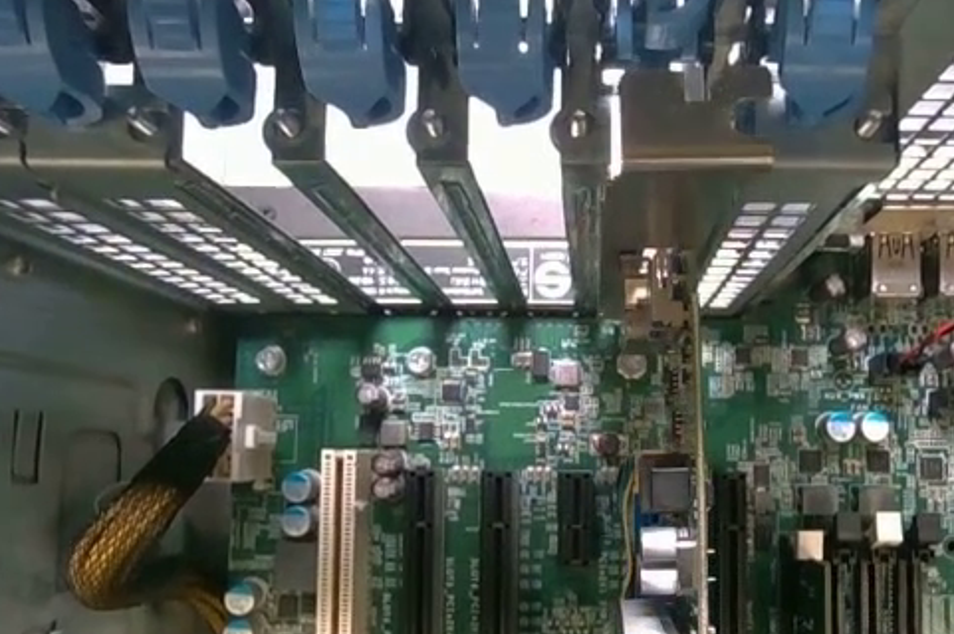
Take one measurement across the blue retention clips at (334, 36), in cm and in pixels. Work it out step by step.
Actual span: about 1.2 cm
Edge pixels: (296, 43), (394, 27)
Span in pixels = sqrt((394 - 296)^2 + (43 - 27)^2) = 99 px
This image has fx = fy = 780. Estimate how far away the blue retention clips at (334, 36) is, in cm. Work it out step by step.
Distance from the camera = focal length * actual span / span in pixels = 780 * 1.2 / 99 = 9.5 cm
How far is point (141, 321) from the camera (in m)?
0.19
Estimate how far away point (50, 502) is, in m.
0.16
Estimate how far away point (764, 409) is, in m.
0.22
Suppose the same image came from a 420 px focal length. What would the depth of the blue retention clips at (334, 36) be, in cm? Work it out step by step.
Distance from the camera = focal length * actual span / span in pixels = 420 * 1.2 / 99 = 5.1 cm
